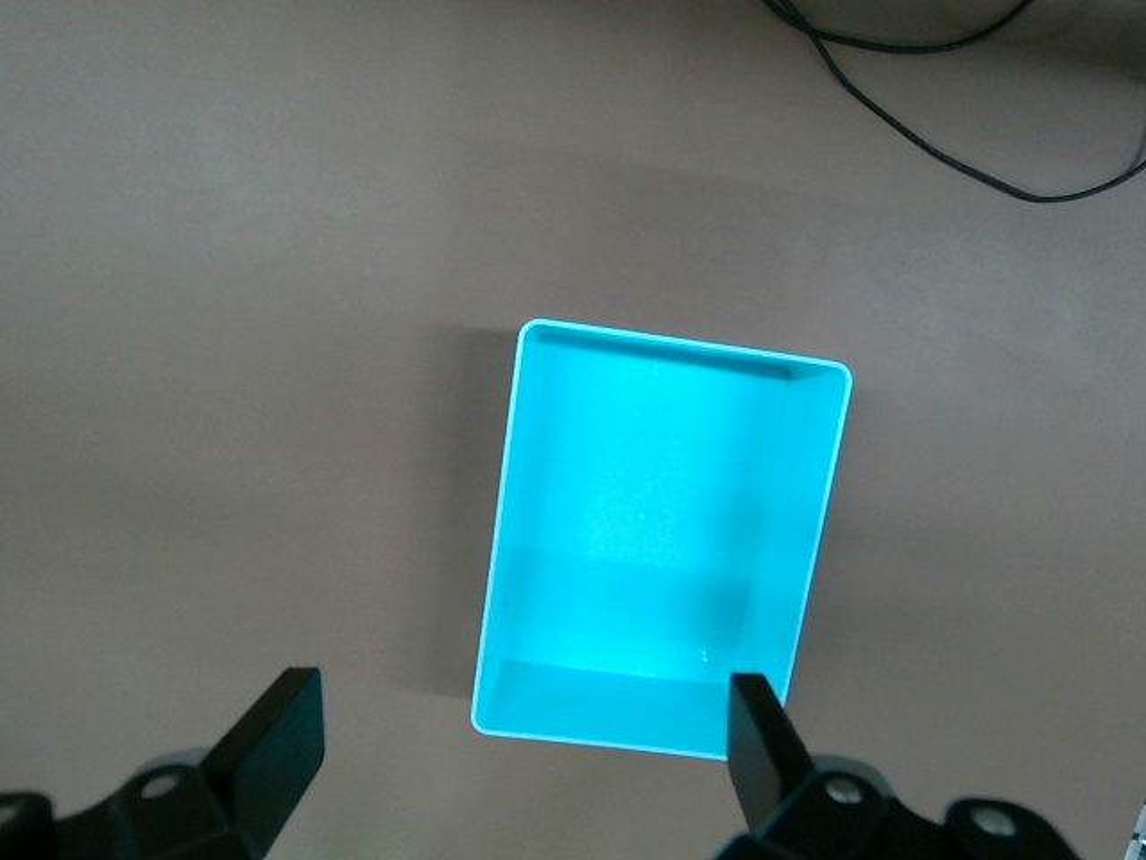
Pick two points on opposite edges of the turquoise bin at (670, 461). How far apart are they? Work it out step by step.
Real span ≈ 26.4 cm
Opposite edges: (497, 524), (812, 567)
Span in the image = √((812 − 497)² + (567 − 524)²) = 318 px
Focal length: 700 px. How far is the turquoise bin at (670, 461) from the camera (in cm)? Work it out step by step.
Depth = focal length × real span ÷ span in the image = 700 × 26.4 ÷ 318 = 58.1 cm
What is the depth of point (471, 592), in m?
0.620
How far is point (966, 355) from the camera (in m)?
0.601
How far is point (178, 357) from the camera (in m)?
0.576
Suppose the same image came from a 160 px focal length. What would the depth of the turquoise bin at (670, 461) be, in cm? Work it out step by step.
Depth = focal length × real span ÷ span in the image = 160 × 26.4 ÷ 318 = 13.3 cm
